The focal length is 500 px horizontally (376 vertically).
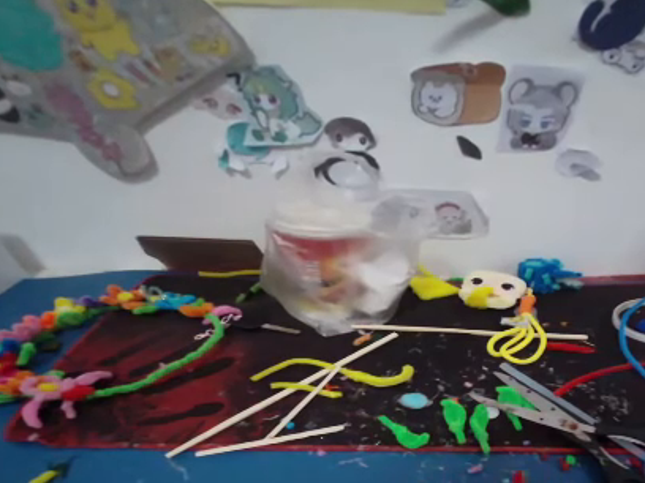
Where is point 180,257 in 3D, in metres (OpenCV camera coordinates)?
(-0.161, 0.031, 0.653)

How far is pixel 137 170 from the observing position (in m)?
0.611

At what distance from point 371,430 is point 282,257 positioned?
0.209m

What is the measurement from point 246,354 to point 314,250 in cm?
13.5

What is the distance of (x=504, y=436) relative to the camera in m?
0.322

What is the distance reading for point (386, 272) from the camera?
45.7 centimetres

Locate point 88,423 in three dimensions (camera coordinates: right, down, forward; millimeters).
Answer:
(-180, 182, 392)

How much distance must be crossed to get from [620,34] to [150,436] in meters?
0.563

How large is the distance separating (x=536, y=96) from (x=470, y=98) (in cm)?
5.9

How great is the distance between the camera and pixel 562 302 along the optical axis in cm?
51.6

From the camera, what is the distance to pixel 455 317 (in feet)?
1.625

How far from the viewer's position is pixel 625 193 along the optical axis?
1.725ft

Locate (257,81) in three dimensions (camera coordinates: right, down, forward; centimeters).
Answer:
(-4.8, -17.3, 54.3)

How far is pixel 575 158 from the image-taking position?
51.6cm

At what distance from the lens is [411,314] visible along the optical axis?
50.5cm

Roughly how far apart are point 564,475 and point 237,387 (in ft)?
0.895

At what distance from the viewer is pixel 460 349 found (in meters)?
0.433
